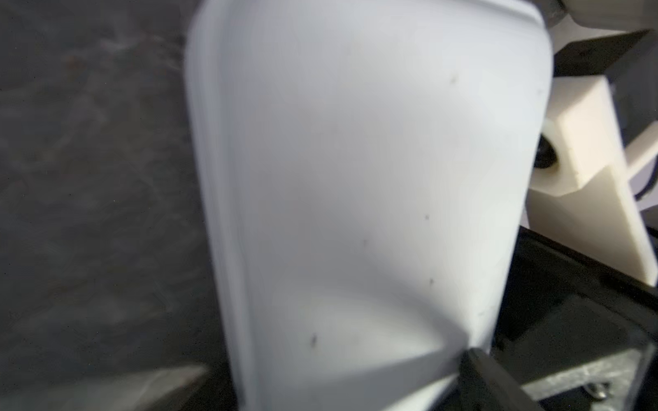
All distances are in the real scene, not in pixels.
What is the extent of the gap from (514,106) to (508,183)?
0.019 m

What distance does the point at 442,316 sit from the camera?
7.8 centimetres

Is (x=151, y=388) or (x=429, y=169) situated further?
(x=151, y=388)

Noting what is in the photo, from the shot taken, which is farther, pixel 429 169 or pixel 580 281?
pixel 580 281

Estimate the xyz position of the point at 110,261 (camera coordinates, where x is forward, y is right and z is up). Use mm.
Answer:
(67, -49, -12)

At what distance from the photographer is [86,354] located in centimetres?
7.0

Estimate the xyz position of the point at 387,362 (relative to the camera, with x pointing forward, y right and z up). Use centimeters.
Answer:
(7.7, 1.7, -4.1)

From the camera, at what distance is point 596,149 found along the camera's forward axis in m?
0.074

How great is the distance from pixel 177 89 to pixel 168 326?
0.058 m

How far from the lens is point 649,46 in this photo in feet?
0.226

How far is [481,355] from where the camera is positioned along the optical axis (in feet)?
0.277

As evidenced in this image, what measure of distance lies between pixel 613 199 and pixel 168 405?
0.501 feet

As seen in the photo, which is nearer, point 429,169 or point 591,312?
point 429,169

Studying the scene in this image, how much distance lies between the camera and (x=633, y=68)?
0.069m

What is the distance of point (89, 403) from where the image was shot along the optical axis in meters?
0.074

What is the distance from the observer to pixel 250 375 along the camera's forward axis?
0.238 ft

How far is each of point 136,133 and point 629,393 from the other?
0.159 m

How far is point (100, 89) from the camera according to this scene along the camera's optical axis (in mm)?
57

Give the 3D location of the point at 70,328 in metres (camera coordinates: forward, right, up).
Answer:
(0.067, -0.057, -0.026)

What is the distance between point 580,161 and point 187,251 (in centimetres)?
11.3
